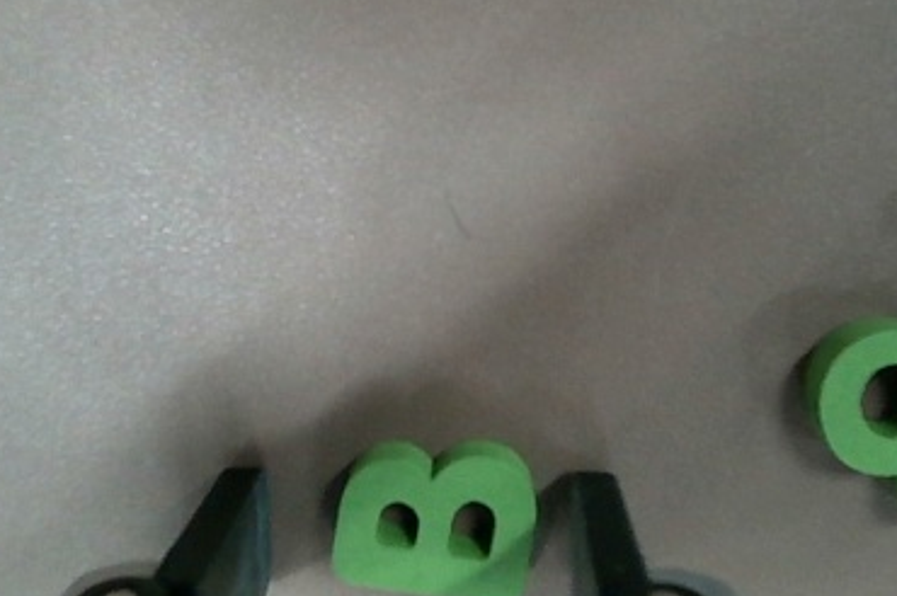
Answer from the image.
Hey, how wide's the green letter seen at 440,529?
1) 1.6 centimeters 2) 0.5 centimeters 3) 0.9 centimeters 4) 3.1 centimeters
4)

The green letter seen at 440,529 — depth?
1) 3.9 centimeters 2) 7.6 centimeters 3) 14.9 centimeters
3)

